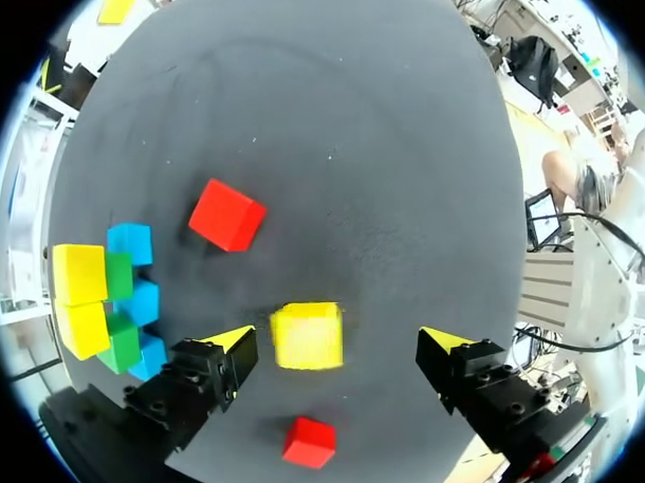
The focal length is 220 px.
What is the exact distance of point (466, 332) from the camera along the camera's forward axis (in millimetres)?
132

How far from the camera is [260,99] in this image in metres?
0.14

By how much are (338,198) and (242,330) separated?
3.74 inches

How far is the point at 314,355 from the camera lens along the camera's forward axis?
0.10 m

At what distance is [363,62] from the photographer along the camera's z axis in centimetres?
14.4

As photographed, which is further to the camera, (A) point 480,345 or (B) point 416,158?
(B) point 416,158

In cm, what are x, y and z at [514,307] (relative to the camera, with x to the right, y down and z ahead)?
(16.3, 5.5, 13.1)

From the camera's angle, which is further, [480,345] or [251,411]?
[251,411]

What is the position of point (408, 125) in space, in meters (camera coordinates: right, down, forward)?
(0.062, -0.087, 0.140)

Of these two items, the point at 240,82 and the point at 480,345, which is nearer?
the point at 480,345

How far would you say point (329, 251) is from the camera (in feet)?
0.45

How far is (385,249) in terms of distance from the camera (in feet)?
0.45

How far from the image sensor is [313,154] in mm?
140

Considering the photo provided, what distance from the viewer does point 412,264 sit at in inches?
5.33

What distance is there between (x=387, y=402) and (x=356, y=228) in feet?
0.43

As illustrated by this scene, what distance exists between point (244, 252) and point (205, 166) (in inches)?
2.84

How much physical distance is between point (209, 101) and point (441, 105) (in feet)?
0.64

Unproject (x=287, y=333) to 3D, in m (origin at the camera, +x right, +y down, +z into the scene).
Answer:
(-0.018, 0.046, 0.105)

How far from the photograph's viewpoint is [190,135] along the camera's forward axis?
144mm

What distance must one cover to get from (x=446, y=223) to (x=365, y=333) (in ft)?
0.30

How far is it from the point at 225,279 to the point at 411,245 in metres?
0.12
